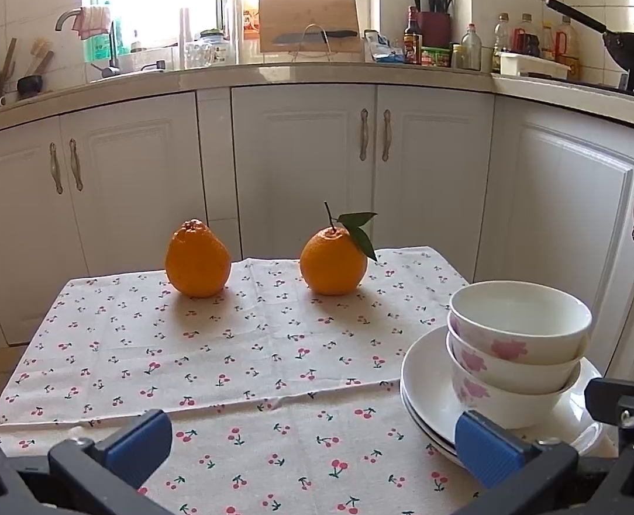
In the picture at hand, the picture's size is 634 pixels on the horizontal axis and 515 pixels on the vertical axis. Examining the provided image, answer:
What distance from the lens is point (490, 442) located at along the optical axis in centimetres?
10.7

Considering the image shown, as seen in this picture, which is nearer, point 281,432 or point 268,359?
point 281,432

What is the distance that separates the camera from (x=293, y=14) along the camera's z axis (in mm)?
1399

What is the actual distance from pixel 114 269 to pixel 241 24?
0.95 m

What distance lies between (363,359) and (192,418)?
177 mm

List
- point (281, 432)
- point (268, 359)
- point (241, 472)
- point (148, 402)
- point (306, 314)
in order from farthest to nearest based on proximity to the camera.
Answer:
point (306, 314) > point (268, 359) > point (148, 402) > point (281, 432) > point (241, 472)

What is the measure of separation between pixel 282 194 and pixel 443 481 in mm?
995

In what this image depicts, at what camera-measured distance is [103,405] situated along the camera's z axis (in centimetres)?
35.1

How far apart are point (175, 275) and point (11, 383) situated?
0.24m

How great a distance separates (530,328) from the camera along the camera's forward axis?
12.75 inches

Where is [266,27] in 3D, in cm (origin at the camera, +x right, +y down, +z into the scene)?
(-17.4, -82.0, 138.7)

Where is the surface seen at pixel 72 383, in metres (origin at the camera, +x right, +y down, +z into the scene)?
(-0.246, 0.120, 0.376)

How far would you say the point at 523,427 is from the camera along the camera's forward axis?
29.4 cm

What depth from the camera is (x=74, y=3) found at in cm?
122.2

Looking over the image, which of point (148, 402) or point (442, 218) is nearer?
point (148, 402)

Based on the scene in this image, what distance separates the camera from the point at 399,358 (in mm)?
427

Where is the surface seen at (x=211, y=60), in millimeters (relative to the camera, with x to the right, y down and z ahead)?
(-351, -677, 1346)

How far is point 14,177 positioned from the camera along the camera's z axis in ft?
3.26

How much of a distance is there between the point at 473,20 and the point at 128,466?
1.61 metres

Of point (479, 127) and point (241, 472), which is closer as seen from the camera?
point (241, 472)

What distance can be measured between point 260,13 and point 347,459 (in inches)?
59.50

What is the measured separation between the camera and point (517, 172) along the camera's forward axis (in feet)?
3.74

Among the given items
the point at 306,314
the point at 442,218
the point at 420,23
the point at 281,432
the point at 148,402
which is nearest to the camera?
the point at 281,432
